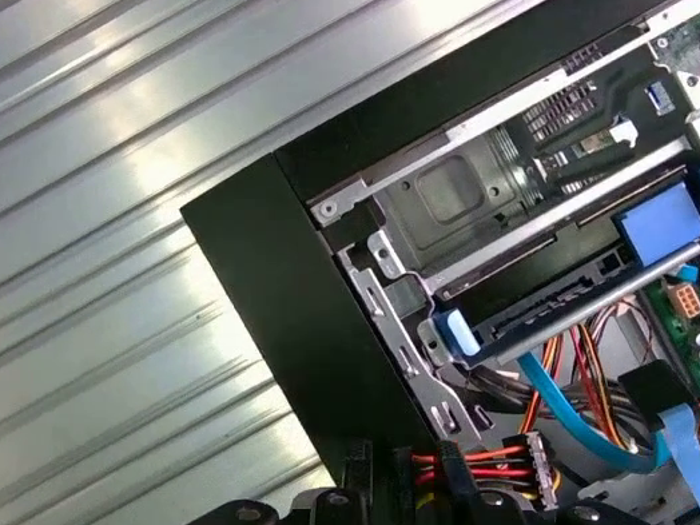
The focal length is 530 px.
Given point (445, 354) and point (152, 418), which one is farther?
point (152, 418)

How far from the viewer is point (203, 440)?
351 mm

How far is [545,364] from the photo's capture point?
26.8cm

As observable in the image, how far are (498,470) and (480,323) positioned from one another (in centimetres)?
5.0

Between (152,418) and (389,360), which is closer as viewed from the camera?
(389,360)

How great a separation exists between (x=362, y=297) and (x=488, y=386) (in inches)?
5.09

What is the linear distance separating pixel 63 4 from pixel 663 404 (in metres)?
0.40

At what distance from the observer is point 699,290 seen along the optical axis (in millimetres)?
319

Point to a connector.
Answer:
(540, 457)

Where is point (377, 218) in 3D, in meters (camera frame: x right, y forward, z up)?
(0.009, 0.172, 0.014)

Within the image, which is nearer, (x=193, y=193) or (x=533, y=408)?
(x=533, y=408)

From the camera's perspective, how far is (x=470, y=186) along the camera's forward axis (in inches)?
13.26

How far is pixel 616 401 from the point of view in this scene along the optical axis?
0.29 metres

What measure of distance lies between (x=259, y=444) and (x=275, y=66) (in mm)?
247

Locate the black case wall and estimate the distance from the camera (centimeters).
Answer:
(266, 278), 17.1 centimeters

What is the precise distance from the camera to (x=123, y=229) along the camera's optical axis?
35.0 cm

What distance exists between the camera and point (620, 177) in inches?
7.26

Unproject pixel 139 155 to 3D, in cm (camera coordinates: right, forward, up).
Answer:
(-13.7, 34.8, 7.0)

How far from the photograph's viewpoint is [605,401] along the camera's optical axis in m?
0.27
